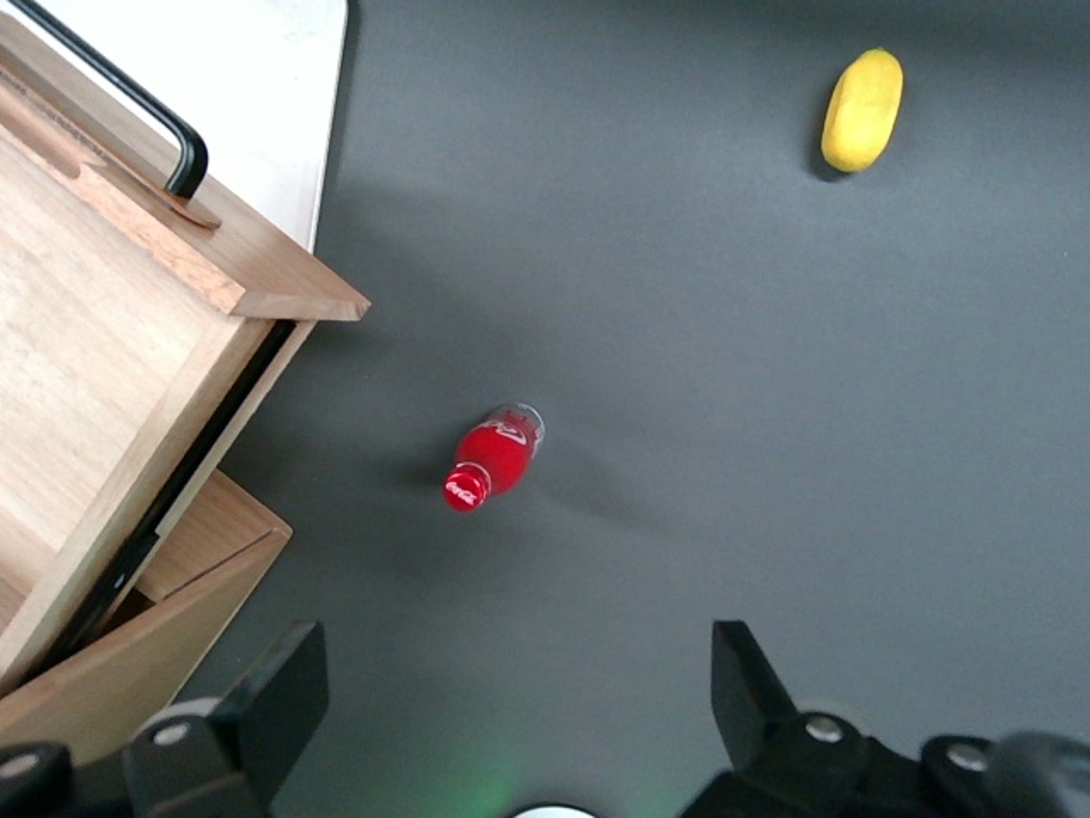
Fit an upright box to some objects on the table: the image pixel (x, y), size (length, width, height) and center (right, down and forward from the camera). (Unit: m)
- red coca-cola bottle: [496, 454], [0.049, 0.043, 0.192], [-0.033, 0.028, 0.510] m

